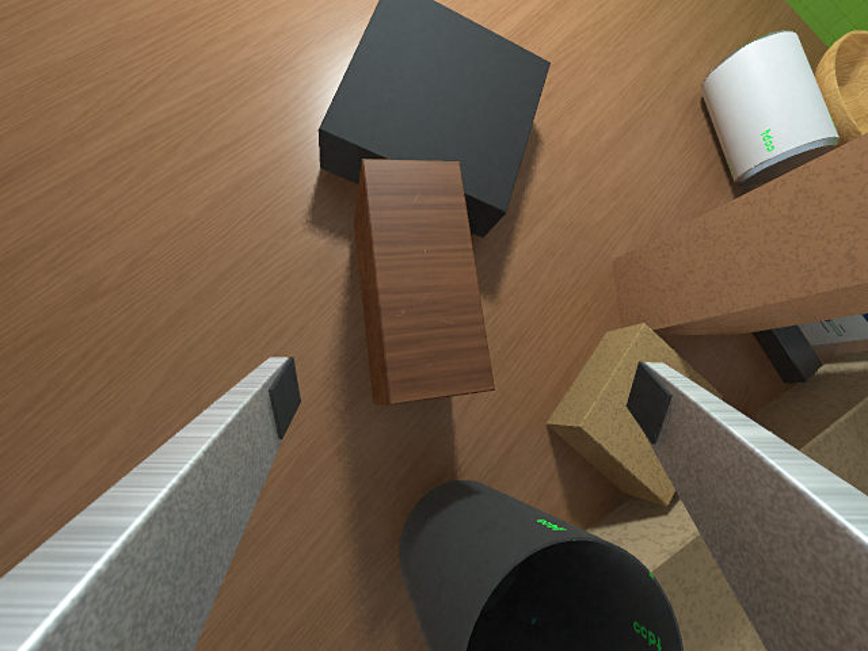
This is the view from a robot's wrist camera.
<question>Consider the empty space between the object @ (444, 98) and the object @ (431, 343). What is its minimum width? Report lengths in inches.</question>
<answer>0.2</answer>
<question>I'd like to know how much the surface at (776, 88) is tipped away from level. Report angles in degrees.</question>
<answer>42</answer>
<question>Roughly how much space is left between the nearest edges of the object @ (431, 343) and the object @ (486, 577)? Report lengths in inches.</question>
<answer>2.2</answer>
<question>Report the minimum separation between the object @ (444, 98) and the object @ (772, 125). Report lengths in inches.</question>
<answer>7.3</answer>
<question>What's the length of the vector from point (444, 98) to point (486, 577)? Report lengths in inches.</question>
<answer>11.1</answer>
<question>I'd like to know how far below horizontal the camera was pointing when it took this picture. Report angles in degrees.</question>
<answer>72</answer>
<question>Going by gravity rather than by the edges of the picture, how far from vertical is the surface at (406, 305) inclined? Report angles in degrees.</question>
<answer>90</answer>
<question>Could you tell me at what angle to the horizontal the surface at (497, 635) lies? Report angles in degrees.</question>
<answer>89</answer>
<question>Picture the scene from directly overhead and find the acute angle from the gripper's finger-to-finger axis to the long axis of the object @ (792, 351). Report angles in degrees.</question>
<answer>57</answer>
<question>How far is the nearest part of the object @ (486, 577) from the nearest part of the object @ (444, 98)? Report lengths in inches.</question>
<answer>7.1</answer>
